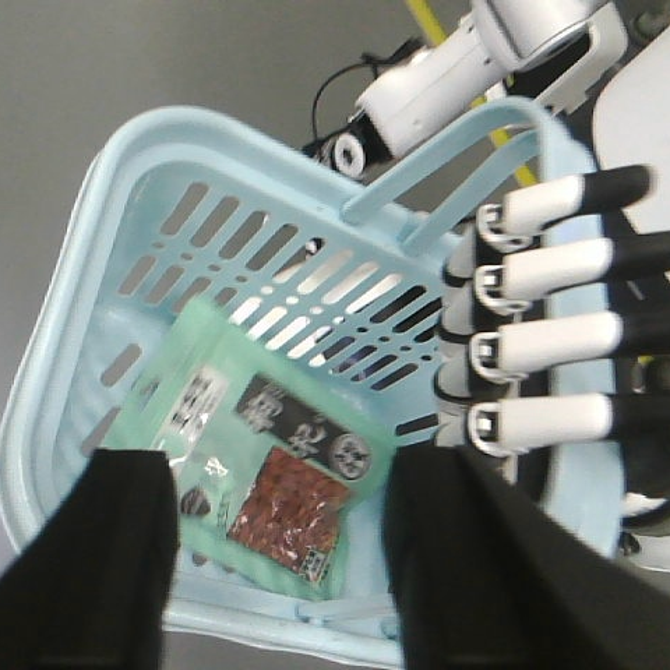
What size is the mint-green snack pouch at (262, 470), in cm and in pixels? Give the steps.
Physical size ≈ 17.0 cm
Edge pixels: (137, 381), (344, 529)
Apparent size = √((344 - 137)² + (529 - 381)²) = 254 px
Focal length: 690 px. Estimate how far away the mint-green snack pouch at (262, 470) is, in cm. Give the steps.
Depth = focal length · physical size / apparent size = 690 · 17.0 / 254 = 46.2 cm
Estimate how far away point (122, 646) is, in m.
0.074
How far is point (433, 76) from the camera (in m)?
0.613
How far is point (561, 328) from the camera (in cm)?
23.0
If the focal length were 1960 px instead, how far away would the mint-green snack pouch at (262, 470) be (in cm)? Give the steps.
Depth = focal length · physical size / apparent size = 1960 · 17.0 / 254 = 131.2 cm
